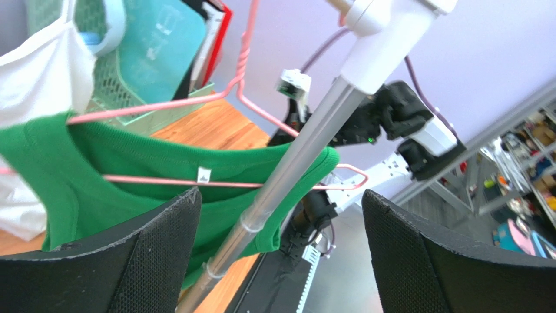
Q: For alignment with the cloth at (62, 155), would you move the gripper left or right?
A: left
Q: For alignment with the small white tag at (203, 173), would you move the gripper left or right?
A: left
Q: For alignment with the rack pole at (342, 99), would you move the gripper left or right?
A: right
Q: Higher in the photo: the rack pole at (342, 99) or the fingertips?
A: the rack pole at (342, 99)
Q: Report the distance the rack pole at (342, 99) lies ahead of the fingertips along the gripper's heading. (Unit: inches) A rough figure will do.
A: 2
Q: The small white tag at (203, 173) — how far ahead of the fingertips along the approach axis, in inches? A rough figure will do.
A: 3
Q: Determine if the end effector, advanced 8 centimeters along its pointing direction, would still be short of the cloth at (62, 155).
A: no
